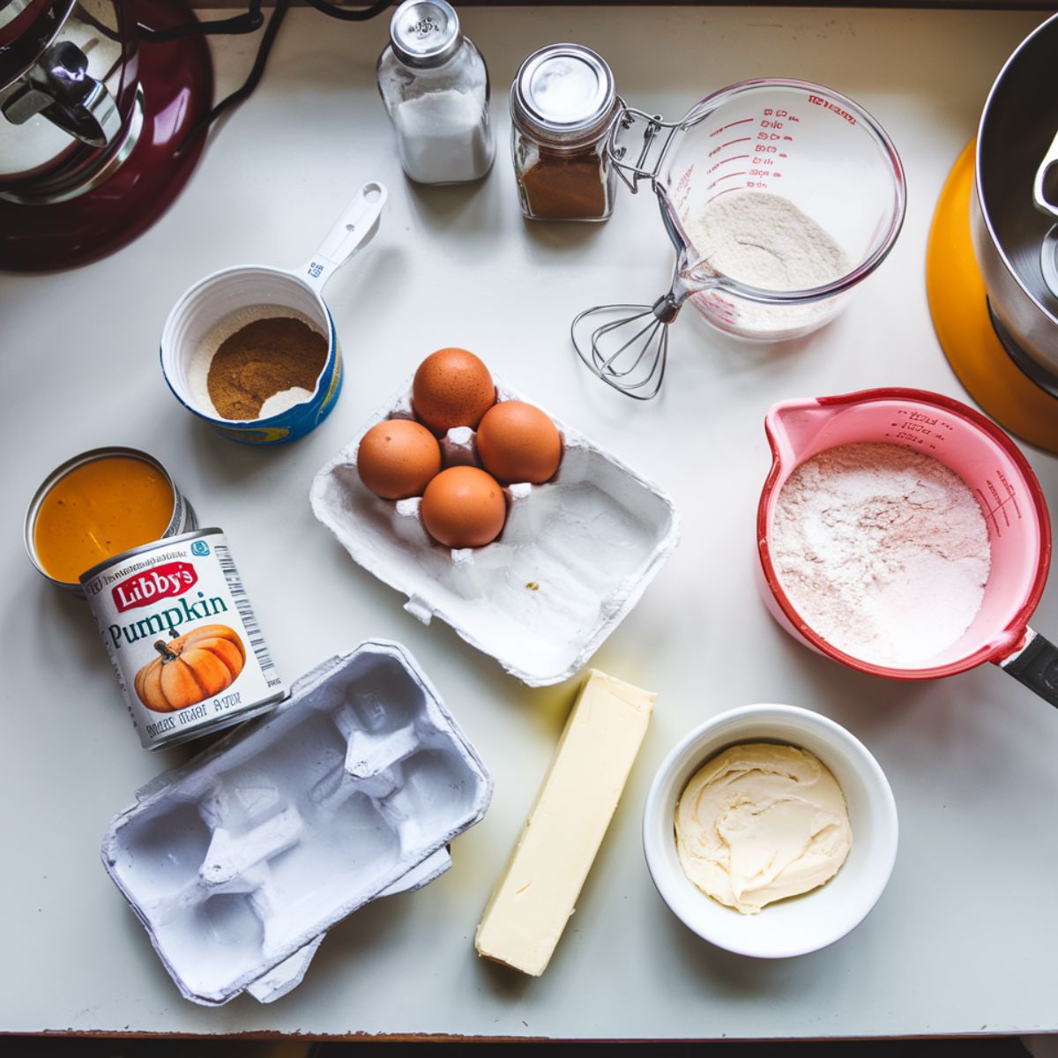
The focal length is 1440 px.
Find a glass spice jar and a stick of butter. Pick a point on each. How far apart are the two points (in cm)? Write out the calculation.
Glass spice jar: pixel (564, 133), depth ≈ 59.8 cm
Stick of butter: pixel (565, 825), depth ≈ 59.2 cm
Difference across the image ≈ 28.6 cm
Depth difference = 59.8 - 59.2 = 0.6 cm
Straight-line distance = √(difference across the image² + depth difference²) = √(28.6² + 0.6²) = 28.6 cm
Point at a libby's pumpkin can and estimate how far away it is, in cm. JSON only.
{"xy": [182, 637], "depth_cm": 56.4}
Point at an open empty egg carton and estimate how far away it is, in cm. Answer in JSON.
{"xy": [296, 825], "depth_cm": 61.4}
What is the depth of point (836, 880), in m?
0.588
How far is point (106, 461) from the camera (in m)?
0.623
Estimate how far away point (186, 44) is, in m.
0.662
